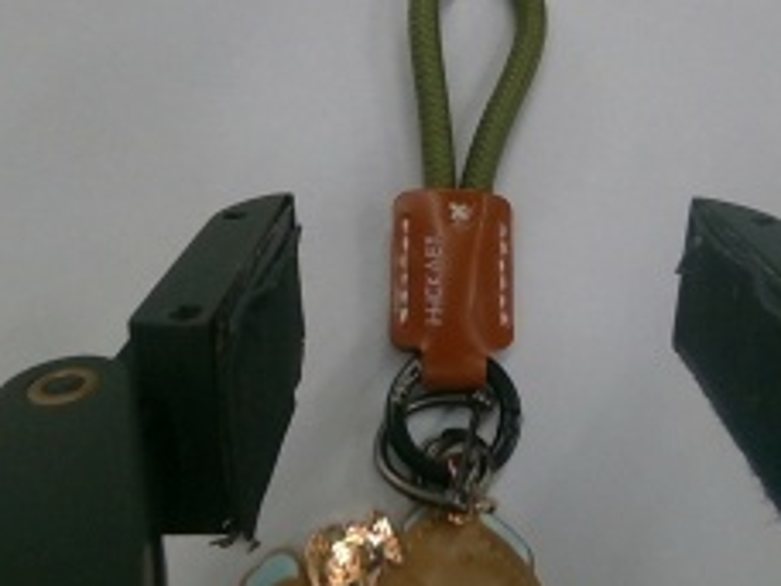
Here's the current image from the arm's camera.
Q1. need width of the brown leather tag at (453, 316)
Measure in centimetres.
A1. 2.5

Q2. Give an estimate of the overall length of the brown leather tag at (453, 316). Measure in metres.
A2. 0.041

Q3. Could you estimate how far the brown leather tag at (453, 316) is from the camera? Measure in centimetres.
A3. 15.2

